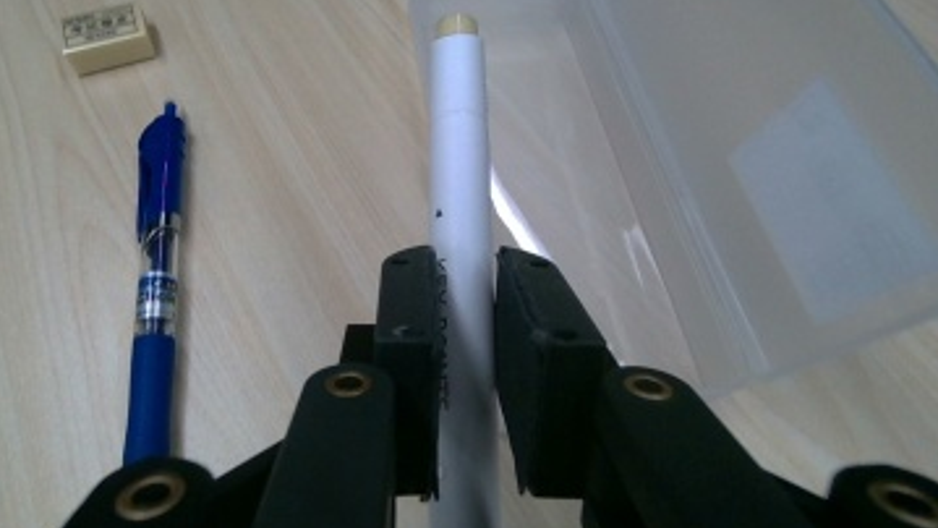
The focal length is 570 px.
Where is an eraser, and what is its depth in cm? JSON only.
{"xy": [103, 40], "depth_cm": 22.1}
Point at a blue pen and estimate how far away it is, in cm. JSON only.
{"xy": [158, 291], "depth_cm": 17.2}
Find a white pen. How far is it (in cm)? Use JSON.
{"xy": [461, 184], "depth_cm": 10.1}
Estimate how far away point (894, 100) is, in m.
0.124
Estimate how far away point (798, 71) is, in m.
0.146
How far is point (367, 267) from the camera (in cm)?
19.0
